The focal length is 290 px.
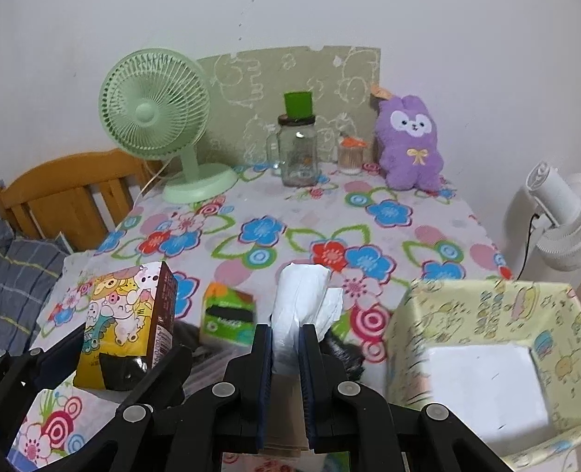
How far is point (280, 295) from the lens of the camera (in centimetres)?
13.9

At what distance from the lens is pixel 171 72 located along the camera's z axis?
37.9 centimetres

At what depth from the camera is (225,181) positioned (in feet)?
1.955

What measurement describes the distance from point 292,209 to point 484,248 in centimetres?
33.7

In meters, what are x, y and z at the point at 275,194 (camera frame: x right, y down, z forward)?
(-0.029, -0.081, 0.556)

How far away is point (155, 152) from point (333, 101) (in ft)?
1.294

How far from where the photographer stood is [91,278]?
39.2 cm

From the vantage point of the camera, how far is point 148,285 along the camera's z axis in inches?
5.24

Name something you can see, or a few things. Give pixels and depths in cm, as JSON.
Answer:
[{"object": "white tissue wad", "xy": [302, 297], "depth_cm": 13.2}]

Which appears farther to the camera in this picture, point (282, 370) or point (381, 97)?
point (381, 97)

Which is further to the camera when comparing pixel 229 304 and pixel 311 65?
pixel 311 65

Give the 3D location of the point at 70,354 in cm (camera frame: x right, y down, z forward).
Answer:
(-11.4, 5.8, 10.6)

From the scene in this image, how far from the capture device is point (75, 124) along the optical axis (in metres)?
0.631

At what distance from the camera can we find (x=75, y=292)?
0.365 meters

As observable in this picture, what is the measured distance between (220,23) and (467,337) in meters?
0.712

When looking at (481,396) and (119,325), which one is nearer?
(119,325)

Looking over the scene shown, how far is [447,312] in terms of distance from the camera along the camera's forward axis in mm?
220

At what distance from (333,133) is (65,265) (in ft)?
2.558
